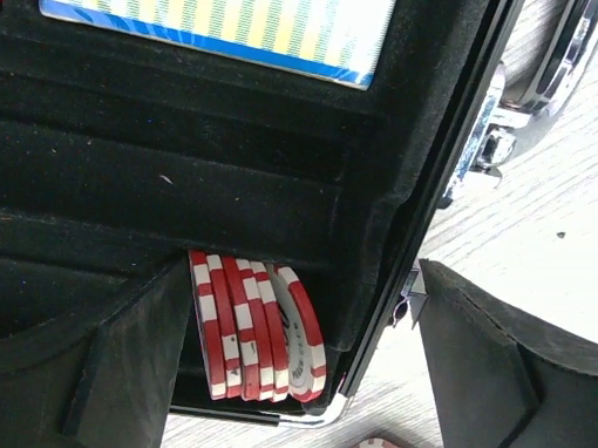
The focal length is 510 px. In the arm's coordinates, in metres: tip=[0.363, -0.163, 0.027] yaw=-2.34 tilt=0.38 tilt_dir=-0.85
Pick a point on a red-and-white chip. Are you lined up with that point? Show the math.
Red-and-white chip: pixel (305, 343)
Going straight down, the gripper lands at: (300, 265)
Error right in the image ≈ 0.001 m
Error up in the image ≈ 0.001 m
Image right, in the arm's axes = (cos(yaw), sin(yaw)) = (cos(-2.34), sin(-2.34)) = (-0.696, -0.718)
Image up, in the arm's axes = (-sin(yaw), cos(yaw)) = (0.718, -0.696)
Move = error right × image right + error up × image up = 0.001 × (-0.696, -0.718) + 0.001 × (0.718, -0.696) = (0.000, -0.001) m
Target = tip + move = (0.363, -0.163) + (0.000, -0.001) = (0.363, -0.164) m
Length of the move = √(0.000² + (-0.001)²) = 0.001 m
Lined up (within 0.02 m)? 0.001 < 0.02, so yes
